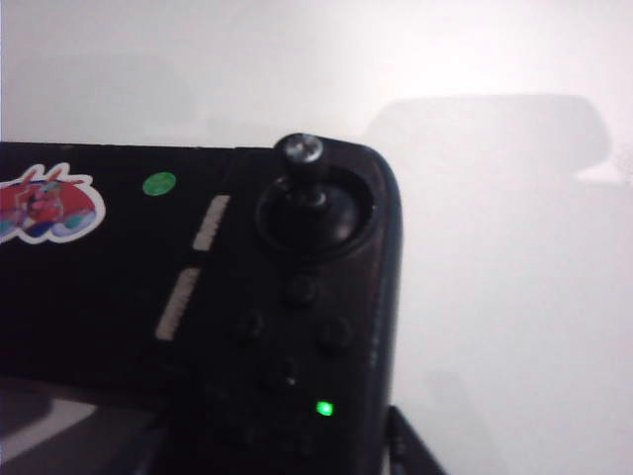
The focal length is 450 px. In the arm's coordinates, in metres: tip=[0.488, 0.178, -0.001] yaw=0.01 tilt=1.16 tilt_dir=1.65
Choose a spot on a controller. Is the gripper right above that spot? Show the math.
Controller: at (210, 289)
Spot straight below the gripper: (280, 411)
Gap right in the picture: about -0.015 m
Gap up in the picture: about 0.023 m
Picture right, in the arm's axes = (cos(yaw), sin(yaw)) = (cos(0.01), sin(0.01)) = (1.000, 0.010)
Picture up, in the arm's axes = (-sin(yaw), cos(yaw)) = (-0.010, 1.000)
Move = gap right * picture right + gap up * picture up = -0.015 * (1.000, 0.010) + 0.023 * (-0.010, 1.000) = (-0.015, 0.023) m
New position = tip + move = (0.488, 0.178) + (-0.015, 0.023) = (0.473, 0.201) m
Length of the move = sqrt((-0.015)^2 + 0.023^2) = 0.027 m
Lined up (within 0.02 m)? 0.027 >= 0.02, so no
